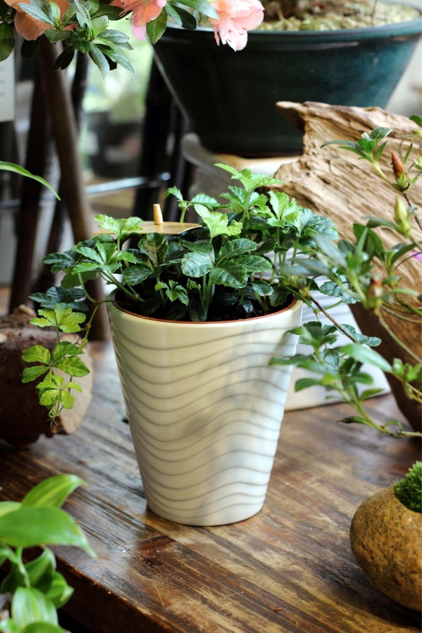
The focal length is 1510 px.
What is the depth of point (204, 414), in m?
1.122
